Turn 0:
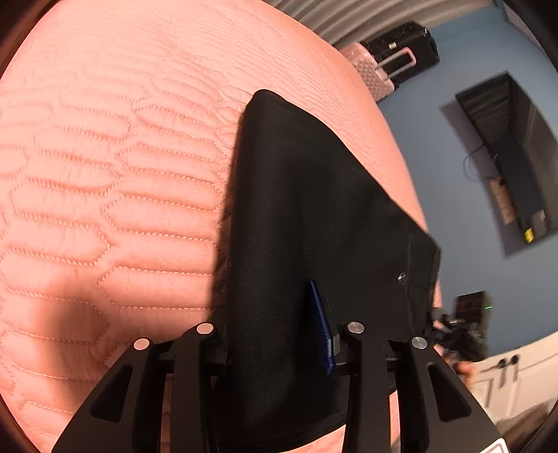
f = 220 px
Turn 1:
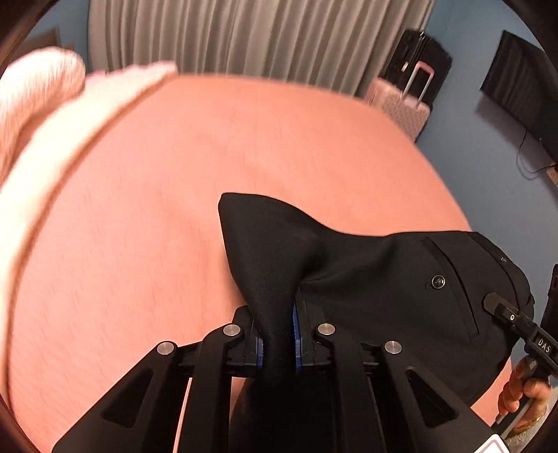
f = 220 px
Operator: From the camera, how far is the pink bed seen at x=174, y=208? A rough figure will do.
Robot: about 23 cm
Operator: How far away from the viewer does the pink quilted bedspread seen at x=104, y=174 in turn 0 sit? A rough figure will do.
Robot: about 8 cm
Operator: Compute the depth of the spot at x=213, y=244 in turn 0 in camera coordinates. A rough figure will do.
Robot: about 11 cm
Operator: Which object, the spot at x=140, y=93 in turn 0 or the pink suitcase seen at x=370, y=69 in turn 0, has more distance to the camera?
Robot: the pink suitcase seen at x=370, y=69 in turn 0
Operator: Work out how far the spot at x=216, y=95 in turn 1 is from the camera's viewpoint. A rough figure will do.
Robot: about 56 cm
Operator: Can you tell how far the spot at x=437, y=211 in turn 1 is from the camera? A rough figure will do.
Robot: about 39 cm
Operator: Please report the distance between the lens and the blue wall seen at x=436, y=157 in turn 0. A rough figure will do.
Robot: about 105 cm
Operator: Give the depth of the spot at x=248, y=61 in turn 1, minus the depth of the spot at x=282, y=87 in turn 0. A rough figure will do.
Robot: 90 cm
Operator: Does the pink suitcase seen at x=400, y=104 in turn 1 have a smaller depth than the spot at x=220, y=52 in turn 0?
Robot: no
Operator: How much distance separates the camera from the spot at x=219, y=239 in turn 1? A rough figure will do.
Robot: about 22 cm
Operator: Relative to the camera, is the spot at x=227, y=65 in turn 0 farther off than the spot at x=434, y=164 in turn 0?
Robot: no
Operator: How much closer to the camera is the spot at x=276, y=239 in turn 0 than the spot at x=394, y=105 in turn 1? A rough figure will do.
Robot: 107 cm
